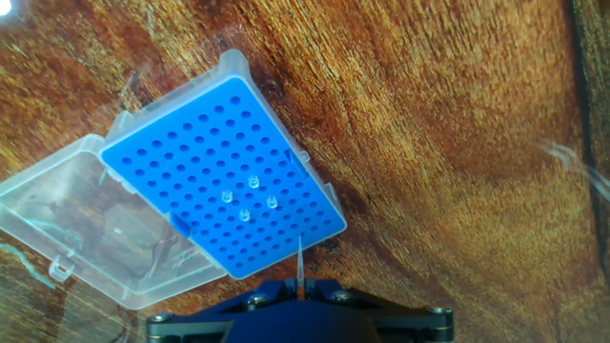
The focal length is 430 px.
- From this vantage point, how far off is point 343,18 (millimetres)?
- 220mm
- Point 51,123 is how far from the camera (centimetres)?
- 23.2cm
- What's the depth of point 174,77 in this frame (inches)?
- 8.9in
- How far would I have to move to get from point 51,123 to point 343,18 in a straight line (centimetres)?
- 16.4cm
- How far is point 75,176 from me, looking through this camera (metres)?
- 0.248m
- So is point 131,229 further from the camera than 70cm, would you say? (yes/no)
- no
